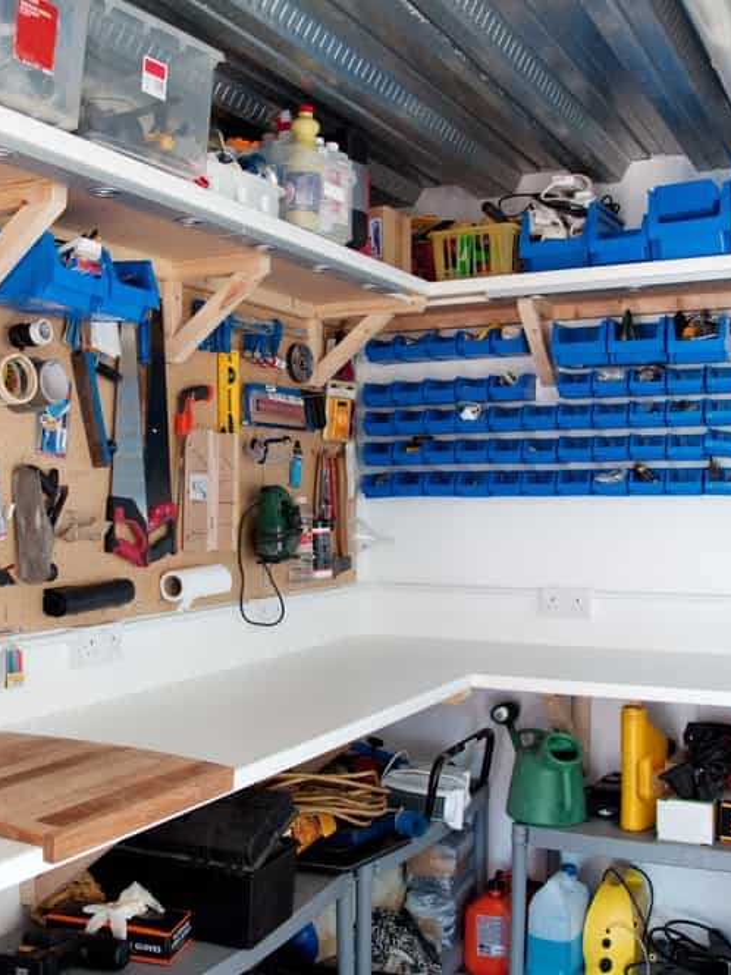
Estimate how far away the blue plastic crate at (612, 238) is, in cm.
315.6
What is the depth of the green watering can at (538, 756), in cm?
318.6
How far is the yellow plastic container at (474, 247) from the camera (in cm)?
345.7
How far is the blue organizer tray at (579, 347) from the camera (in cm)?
338.1
